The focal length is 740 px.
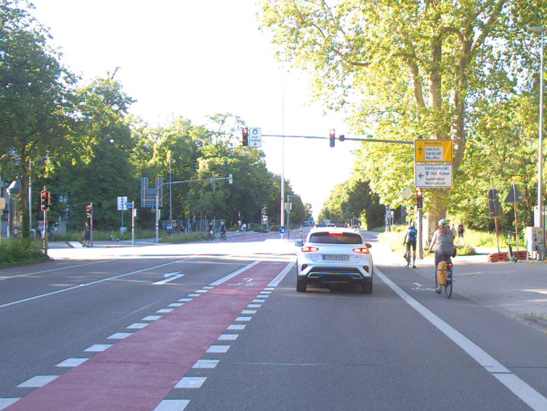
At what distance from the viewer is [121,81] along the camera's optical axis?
8053 centimetres

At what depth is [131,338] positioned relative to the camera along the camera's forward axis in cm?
1015

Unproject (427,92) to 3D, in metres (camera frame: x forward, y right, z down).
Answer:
(43.32, 9.06, -6.34)

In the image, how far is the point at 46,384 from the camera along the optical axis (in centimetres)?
729

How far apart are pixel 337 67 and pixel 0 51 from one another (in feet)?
59.8

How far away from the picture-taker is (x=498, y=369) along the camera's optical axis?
7892 mm

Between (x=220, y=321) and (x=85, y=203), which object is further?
(x=85, y=203)

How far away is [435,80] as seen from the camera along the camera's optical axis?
38.5 m

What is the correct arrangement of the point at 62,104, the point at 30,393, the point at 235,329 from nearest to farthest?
the point at 30,393 → the point at 235,329 → the point at 62,104

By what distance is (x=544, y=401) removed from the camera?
6.38 meters

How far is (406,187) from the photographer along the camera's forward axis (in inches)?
1360

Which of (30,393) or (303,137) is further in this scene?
(303,137)

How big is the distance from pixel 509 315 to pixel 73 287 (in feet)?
34.0

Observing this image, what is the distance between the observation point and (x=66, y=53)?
35623mm

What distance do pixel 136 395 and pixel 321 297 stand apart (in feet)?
31.5

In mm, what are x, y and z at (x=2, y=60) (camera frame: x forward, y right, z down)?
(26117, -9156, -4681)

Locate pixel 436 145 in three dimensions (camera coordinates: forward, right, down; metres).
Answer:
(34.65, 7.72, -2.73)

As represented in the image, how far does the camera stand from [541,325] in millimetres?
11668

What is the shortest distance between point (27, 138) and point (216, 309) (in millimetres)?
20110

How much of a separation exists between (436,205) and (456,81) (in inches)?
241

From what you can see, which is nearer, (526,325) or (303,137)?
(526,325)

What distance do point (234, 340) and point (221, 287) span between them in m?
8.50

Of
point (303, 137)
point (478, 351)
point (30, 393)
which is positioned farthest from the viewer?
point (303, 137)
